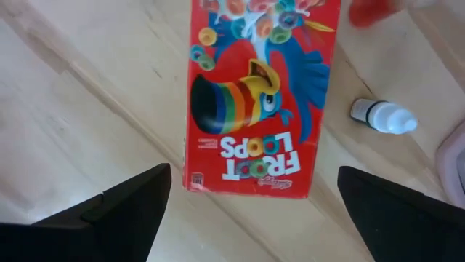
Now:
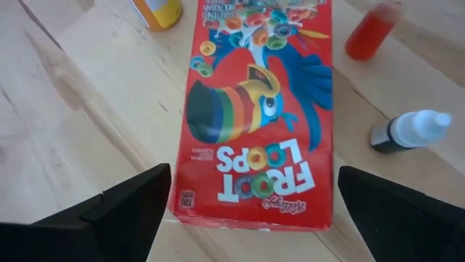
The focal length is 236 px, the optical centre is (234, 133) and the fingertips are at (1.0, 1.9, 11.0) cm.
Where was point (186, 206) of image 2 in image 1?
[197, 183]
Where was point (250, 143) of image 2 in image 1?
[249, 134]
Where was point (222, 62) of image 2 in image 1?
[224, 54]
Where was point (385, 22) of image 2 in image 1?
[391, 7]
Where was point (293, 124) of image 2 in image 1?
[288, 119]
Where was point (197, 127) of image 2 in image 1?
[202, 121]
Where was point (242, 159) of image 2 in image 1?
[242, 147]
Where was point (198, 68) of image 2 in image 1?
[199, 60]
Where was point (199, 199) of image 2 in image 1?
[207, 178]
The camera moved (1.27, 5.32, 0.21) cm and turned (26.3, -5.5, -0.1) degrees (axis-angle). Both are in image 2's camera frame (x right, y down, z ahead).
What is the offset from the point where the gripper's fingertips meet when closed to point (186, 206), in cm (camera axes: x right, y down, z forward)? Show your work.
Match in image 1: (197, 183)
Lens distortion: small
Without the rotation = (197, 183) rotated by (-26.3, 5.5, 0.1) degrees = (214, 318)
Parallax in y = 318 - 206 = 112 px
Pixels from centre = 318 - 133 = 185 px
Depth = (focal length * move down - pixels from centre * move ahead) / parallax = (236 * 5.32 - 185 * 0.21) / 112 = (1255.52 - 38.85) / 112 = 1216.67 / 112 = 10.9 cm
Right of the camera = (x - centre x) * depth / focal length = (186 - 234) * 10.9 / 236 = -2.2 cm
Down from the camera = (y - centre y) * depth / focal length = (206 - 133) * 10.9 / 236 = 3.4 cm
Offset = (right, down, depth) - fingertips = (-2.2, 3.4, 10.9) - (1.0, 1.9, 11.0) = (-3.2, 1.5, -0.1) cm
Between the fingers? maybe
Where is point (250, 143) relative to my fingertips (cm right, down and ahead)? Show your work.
Match in image 1: (249, 134)
Lens distortion: small
Without the rotation = (249, 134) rotated by (-26.3, 5.5, 0.1) degrees = (275, 252)
Parallax in y = 252 - 143 = 109 px
Pixels from centre = 252 - 133 = 119 px
Depth = (focal length * move down - pixels from centre * move ahead) / parallax = (236 * 5.32 - 119 * 0.21) / 109 = (1255.52 - 24.99) / 109 = 1230.53 / 109 = 11.3 cm
Right of the camera = (x - centre x) * depth / focal length = (250 - 234) * 11.3 / 236 = 0.8 cm
Down from the camera = (y - centre y) * depth / focal length = (143 - 133) * 11.3 / 236 = 0.5 cm
Offset = (right, down, depth) - fingertips = (0.8, 0.5, 11.3) - (1.0, 1.9, 11.0) = (-0.2, -1.4, 0.3) cm
Between the fingers? maybe
